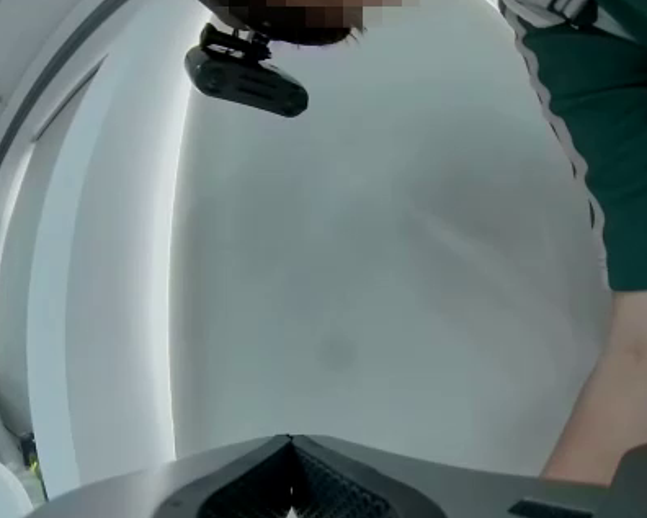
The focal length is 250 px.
So is point column 229, row 415 further from the camera than 0.7 m, would you say? No
i need the depth for point column 314, row 123
Measure in metres. 0.394
Distance of point column 476, row 446 from the lens? Measure in metres. 0.217
please estimate depth for point column 270, row 195
Measure in metres. 0.373
depth check: point column 177, row 177 vs point column 270, row 365, which is farther point column 177, row 177
I want to know how far point column 218, row 229 is from the camera. Measure in metres. 0.381
Length of the straight line joining point column 177, row 177 and point column 218, row 229? Measure in metres. 0.182
